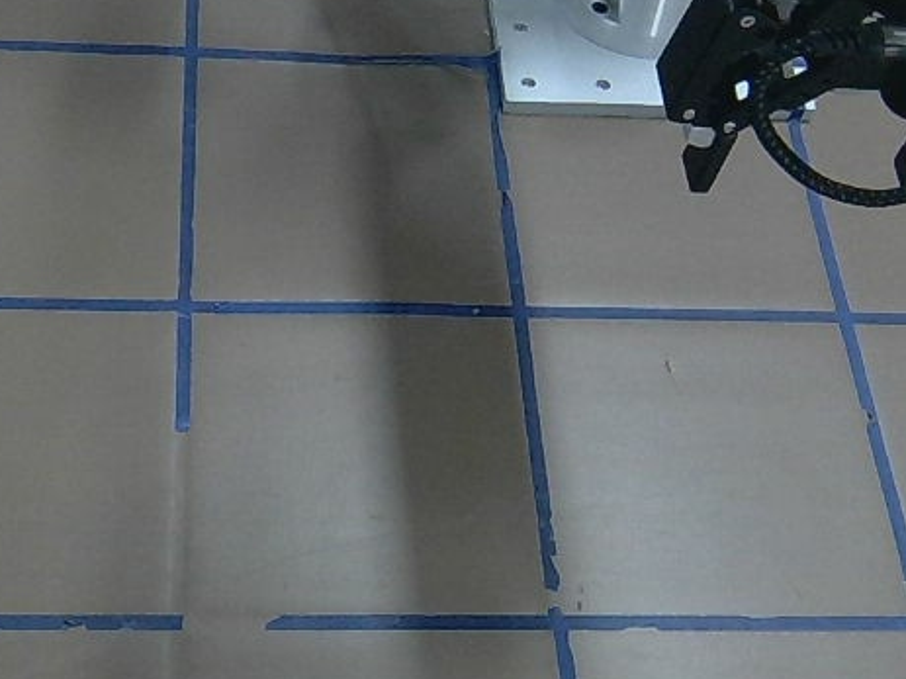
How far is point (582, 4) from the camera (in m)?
1.089
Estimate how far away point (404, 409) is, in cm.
94.1
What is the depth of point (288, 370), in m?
0.946
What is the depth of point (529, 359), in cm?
96.0
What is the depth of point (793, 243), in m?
1.032
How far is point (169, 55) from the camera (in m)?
1.090
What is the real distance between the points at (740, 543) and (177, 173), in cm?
48.5
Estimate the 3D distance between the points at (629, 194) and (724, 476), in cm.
24.3
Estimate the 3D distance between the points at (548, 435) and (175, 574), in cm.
27.4
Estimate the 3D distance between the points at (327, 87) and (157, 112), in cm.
13.9
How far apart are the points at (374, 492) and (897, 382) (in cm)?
38.4
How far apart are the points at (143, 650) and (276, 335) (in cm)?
24.6
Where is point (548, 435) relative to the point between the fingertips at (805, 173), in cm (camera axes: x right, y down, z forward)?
-3.7, 11.4, 36.6
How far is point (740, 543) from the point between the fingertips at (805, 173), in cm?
38.6
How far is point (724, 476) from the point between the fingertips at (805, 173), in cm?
38.8
